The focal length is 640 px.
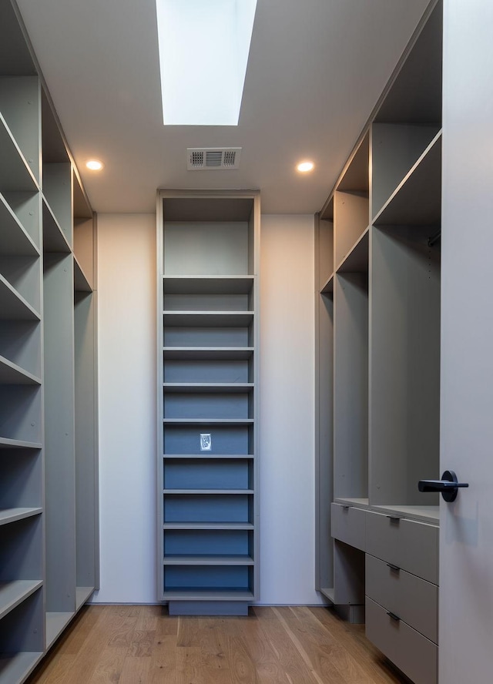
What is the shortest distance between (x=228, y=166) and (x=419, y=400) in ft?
5.25

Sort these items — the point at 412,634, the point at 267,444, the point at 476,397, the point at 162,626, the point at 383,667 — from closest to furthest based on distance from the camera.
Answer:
the point at 476,397, the point at 412,634, the point at 383,667, the point at 162,626, the point at 267,444

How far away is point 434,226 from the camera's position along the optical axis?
114 inches

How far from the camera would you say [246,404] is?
13.4 feet

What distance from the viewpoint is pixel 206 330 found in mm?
4117

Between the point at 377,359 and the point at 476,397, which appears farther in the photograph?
the point at 377,359

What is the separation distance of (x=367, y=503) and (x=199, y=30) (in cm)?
240

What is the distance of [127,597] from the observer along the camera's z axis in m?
3.93

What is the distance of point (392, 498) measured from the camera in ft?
9.36

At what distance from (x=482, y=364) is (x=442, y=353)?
198mm

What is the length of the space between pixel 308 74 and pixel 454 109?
148 cm

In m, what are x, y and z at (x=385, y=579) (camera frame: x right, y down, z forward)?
(0.58, 0.99, 2.65)

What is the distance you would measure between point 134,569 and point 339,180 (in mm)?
2639

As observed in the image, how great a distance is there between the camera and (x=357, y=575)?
3580mm

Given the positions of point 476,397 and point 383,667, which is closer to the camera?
point 476,397

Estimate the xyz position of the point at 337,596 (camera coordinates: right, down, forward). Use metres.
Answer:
(0.51, 1.41, 3.54)

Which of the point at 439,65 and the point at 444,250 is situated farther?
the point at 439,65

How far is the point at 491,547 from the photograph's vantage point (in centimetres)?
101

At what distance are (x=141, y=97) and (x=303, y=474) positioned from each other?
246 centimetres

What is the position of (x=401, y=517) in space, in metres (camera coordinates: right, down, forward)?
(0.61, 0.69, 2.53)

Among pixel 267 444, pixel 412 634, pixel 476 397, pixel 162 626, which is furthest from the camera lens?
pixel 267 444

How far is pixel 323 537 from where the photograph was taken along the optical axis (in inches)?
157

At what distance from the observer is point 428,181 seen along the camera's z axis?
2.41 metres
